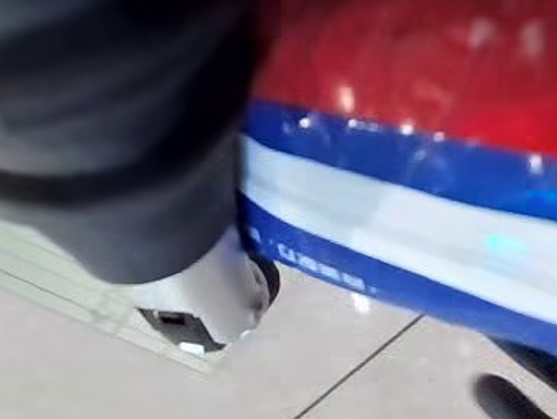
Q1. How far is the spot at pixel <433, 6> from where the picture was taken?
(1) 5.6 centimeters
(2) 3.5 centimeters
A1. (1)

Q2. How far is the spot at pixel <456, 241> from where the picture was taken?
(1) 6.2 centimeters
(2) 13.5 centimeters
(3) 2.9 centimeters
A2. (1)

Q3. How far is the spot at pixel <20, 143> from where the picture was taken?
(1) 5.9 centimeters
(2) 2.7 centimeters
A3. (1)

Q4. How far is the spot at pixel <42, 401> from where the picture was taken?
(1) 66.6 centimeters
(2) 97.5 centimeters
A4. (1)

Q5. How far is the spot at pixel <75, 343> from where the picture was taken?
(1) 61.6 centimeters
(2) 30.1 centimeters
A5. (1)

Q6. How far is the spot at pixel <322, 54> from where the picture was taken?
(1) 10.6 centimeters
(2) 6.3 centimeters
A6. (2)

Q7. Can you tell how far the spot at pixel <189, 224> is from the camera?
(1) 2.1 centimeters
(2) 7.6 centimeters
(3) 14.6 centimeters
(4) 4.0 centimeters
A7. (2)

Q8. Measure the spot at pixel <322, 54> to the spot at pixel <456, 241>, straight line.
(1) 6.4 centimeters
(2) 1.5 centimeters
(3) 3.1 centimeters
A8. (3)

